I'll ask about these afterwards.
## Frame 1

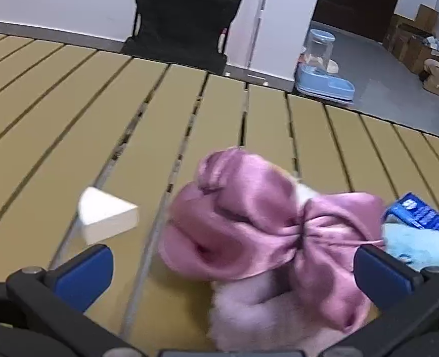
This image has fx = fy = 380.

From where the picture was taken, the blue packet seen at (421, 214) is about 0.317 m away.
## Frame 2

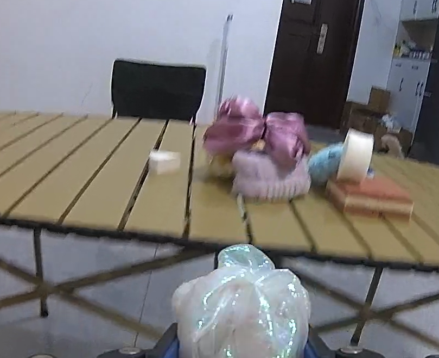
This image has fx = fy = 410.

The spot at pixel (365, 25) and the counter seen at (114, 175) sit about 4.274 m from each other.
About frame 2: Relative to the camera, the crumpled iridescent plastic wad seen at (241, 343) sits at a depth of 0.112 m.
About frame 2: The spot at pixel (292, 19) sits 4.010 m from the camera.
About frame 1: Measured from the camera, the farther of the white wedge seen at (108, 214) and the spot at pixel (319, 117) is the spot at pixel (319, 117).
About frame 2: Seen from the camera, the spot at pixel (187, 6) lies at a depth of 1.853 m.
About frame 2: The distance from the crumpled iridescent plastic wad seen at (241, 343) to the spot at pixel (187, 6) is 1.965 m.
